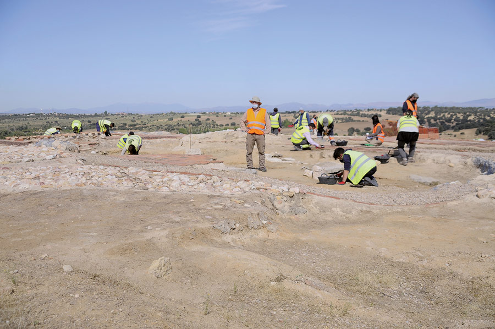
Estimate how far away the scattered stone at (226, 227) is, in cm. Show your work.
Opposite edges: (213, 225), (236, 227)
Real size ≈ 29.1 cm
Apparent size = √((236 − 213)² + (227 − 225)²) = 23 px
Focal length ≈ 340 px
Distance from the camera = focal length × real size / apparent size = 340 × 29.1 / 23 = 430.2 cm
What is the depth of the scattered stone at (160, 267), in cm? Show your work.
Opposite edges: (148, 268), (172, 268)
Real size ≈ 20.4 cm
Apparent size = 172 − 148 = 24 px
Distance from the camera = focal length × real size / apparent size = 340 × 20.4 / 24 = 289.0 cm
